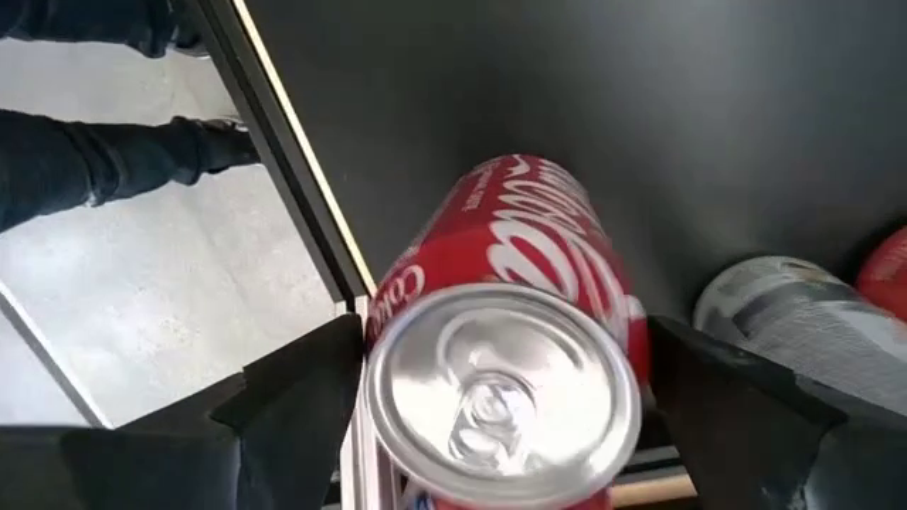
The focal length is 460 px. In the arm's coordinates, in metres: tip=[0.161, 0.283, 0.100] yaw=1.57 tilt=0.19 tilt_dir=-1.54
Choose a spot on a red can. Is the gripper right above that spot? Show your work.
Red can: pixel (517, 354)
Spot straight below the gripper: (505, 336)
Error right in the picture ≈ 0.005 m
Error up in the picture ≈ 0.011 m (measured parallel to the ground, though from here the point appears below the landing spot)
Picture right, in the arm's axes = (cos(yaw), sin(yaw)) = (cos(1.57), sin(1.57)) = (0.001, 1.000)
Picture up, in the arm's axes = (-sin(yaw), cos(yaw)) = (-1.000, 0.001)
Move = error right · picture right + error up · picture up = 0.005 · (0.001, 1.000) + 0.011 · (-1.000, 0.001) = (-0.011, 0.005) m
Goal = tip + move = (0.161, 0.283) + (-0.011, 0.005) = (0.150, 0.288) m
Length of the move = √((-0.011)² + 0.005²) = 0.012 m
Lined up (within 0.02 m)? 0.012 < 0.02, so yes
